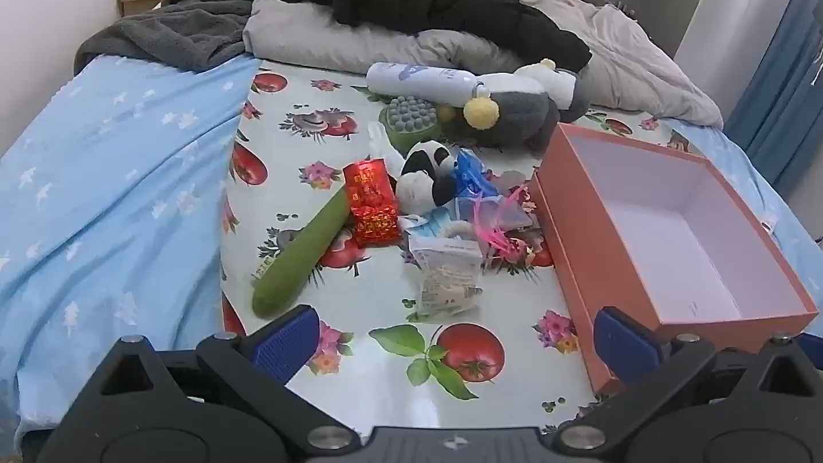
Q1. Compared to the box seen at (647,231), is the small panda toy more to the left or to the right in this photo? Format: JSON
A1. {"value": "left"}

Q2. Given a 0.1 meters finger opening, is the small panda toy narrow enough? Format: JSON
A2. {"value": true}

